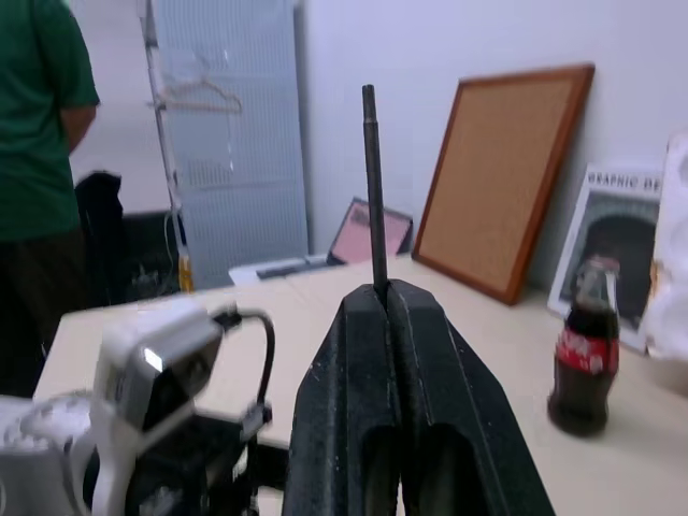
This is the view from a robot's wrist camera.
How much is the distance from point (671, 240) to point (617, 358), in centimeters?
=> 17.3 centimeters.
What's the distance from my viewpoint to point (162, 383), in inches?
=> 6.9 inches.
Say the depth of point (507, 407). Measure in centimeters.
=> 6.3 centimeters.
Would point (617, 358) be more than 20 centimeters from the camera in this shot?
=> Yes.
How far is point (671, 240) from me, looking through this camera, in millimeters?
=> 466 millimeters.
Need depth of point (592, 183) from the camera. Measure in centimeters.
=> 61.4 centimeters.
